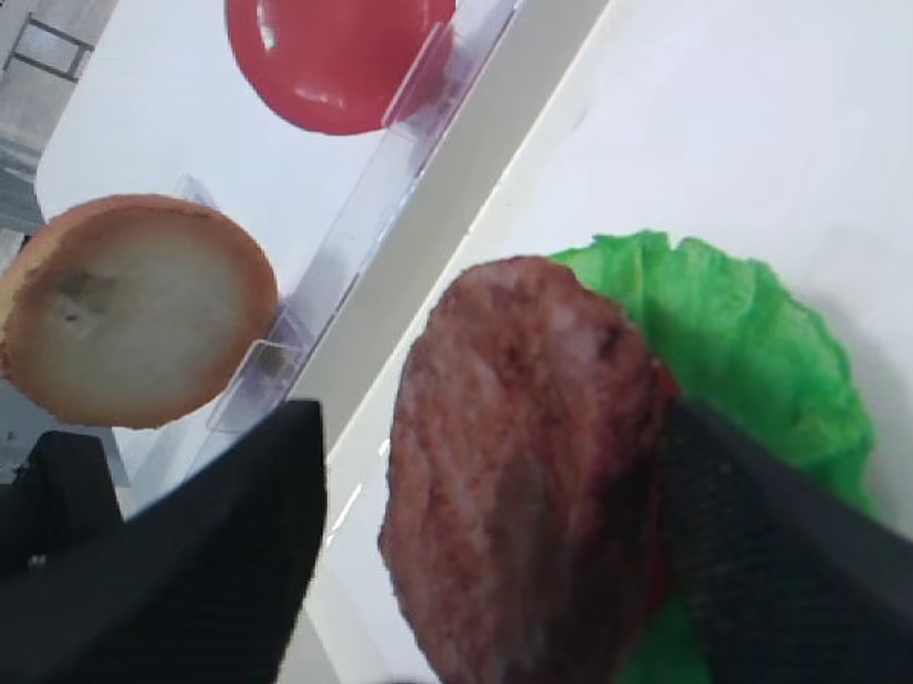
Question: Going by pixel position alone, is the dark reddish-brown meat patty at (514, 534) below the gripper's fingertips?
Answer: Yes.

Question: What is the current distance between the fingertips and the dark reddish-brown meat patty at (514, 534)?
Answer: Approximately 1.4 cm.

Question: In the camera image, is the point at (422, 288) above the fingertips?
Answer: Yes.

